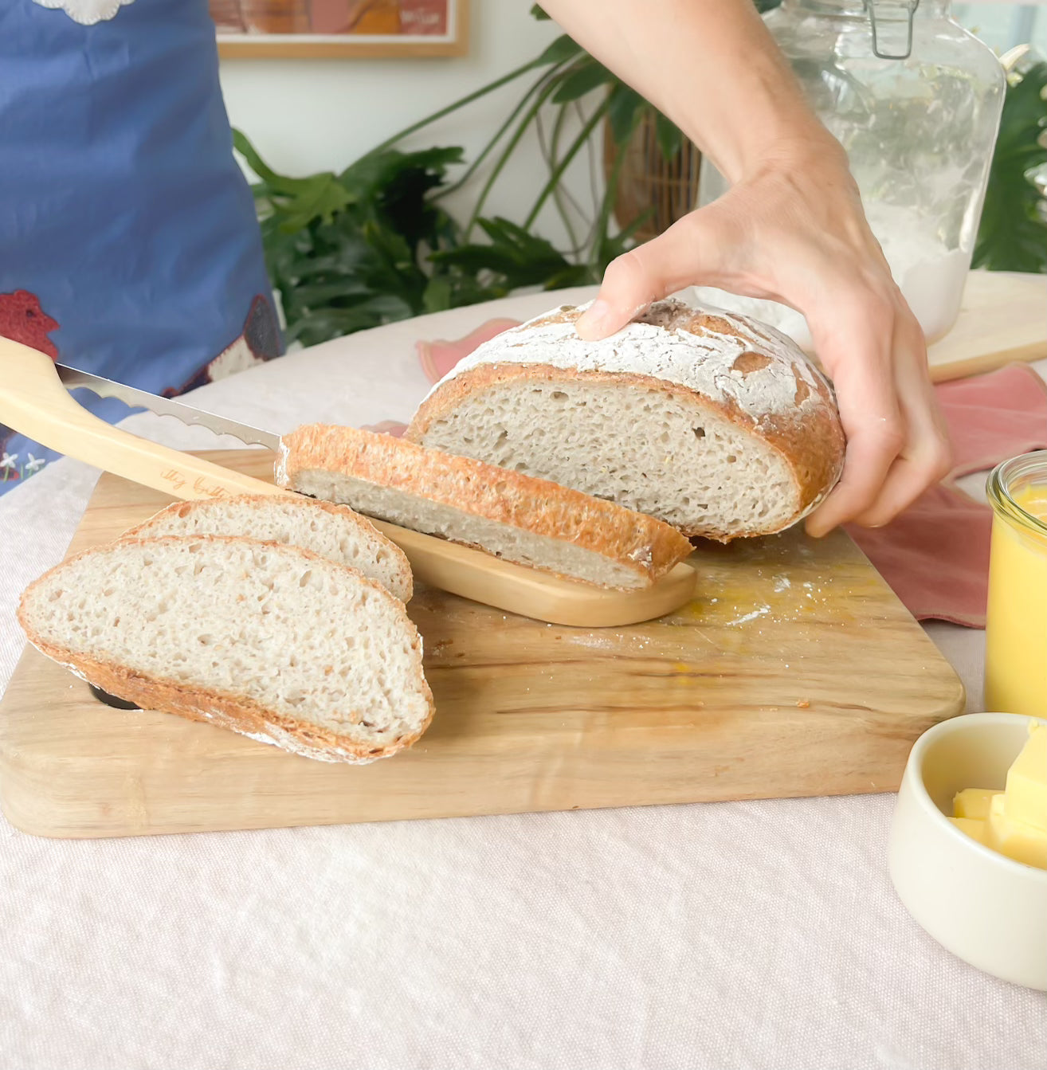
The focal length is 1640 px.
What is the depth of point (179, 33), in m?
0.863
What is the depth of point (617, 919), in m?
0.563
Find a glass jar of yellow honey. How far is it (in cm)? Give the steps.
Pixel: (1017, 589)
Endpoints: (1015, 711), (1019, 457)
Size in pixels = sqrt((1019 - 1015)**2 + (711 - 457)**2) = 254 px
Physical size ~ 9.4 cm
Distance = focal length * physical size / size in pixels = 1640 * 9.4 / 254 = 60.7 cm
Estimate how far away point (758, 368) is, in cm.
70.1
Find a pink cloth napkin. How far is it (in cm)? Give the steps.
Pixel: (947, 514)
Endpoints: (911, 612), (1016, 364)
Size in pixels = sqrt((1016 - 911)**2 + (612 - 364)**2) = 269 px
Physical size ~ 12.7 cm
Distance = focal length * physical size / size in pixels = 1640 * 12.7 / 269 = 77.4 cm
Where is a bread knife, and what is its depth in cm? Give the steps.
Pixel: (166, 408)
Endpoints: (55, 370), (277, 444)
Size in pixels = sqrt((277 - 55)**2 + (444 - 370)**2) = 234 px
Physical size ~ 10.7 cm
Distance = focal length * physical size / size in pixels = 1640 * 10.7 / 234 = 75.0 cm
